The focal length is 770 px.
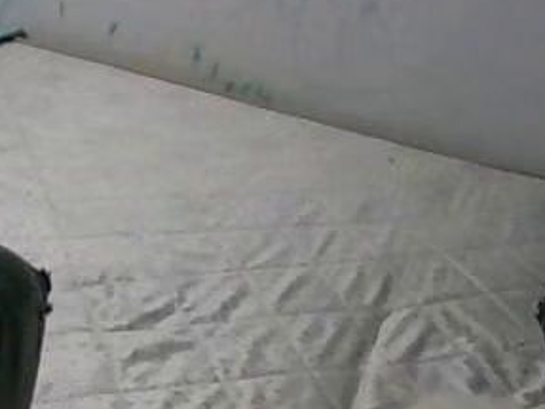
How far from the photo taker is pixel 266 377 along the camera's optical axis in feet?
2.379

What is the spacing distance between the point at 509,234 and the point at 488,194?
0.116 m

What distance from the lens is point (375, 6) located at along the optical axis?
1.272m

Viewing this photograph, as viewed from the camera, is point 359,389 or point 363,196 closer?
point 359,389

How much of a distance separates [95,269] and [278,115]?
0.578m

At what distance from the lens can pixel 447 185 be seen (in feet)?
3.808

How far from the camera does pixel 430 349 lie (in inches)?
31.55

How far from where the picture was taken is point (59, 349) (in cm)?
71.9

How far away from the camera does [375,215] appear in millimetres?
1047

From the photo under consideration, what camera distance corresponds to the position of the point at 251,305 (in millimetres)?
828

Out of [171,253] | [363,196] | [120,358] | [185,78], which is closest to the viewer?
[120,358]

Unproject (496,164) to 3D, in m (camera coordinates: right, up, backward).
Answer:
(0.358, 0.062, -1.274)

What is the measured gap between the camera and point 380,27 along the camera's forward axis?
1.278 m

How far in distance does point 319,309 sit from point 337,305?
2.3 centimetres

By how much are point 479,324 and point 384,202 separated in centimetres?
27.8

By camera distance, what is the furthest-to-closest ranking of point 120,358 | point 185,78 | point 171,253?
1. point 185,78
2. point 171,253
3. point 120,358

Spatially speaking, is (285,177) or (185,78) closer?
(285,177)

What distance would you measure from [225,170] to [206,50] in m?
0.376

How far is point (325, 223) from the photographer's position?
3.329 feet

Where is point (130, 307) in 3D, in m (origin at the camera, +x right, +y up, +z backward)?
(-0.148, -0.106, -0.794)

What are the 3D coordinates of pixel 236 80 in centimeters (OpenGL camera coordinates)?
(-6.6, 22.0, -140.9)

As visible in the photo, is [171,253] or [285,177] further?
[285,177]

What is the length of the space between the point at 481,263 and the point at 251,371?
0.376 metres
